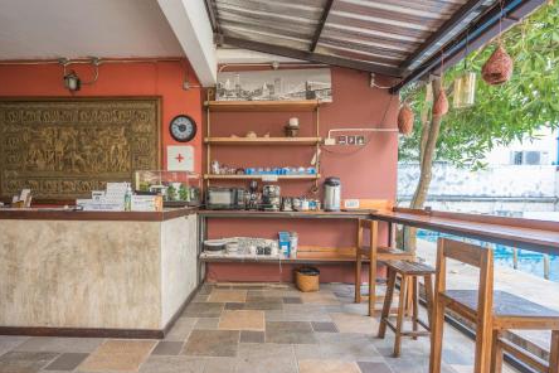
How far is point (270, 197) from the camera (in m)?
3.762
